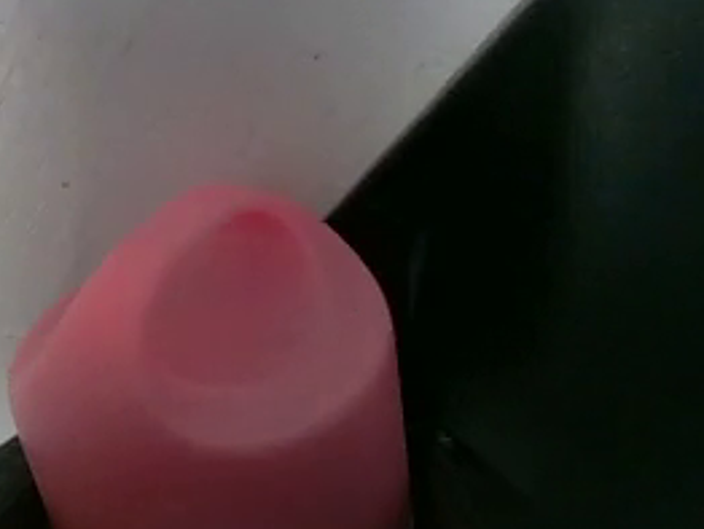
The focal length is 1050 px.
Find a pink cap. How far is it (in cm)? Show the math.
Position in the image: (205, 404)
Endpoints: (41, 493), (392, 360)
Apparent size = √((392 - 41)² + (493 - 360)²) = 375 px
Real size ≈ 4.2 cm
Depth = focal length × real size / apparent size = 1050 × 4.2 / 375 = 11.8 cm
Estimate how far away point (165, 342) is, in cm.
10.9
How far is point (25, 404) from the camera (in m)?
0.120
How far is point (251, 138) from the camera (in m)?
0.122
